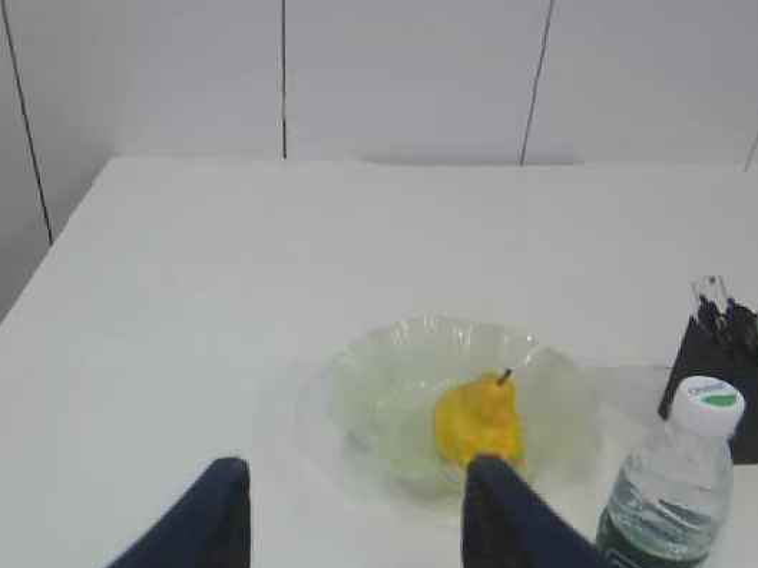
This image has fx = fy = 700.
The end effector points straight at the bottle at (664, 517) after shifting 6.7in to the right and 6.5in down.
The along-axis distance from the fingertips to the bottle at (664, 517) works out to 8.8in.
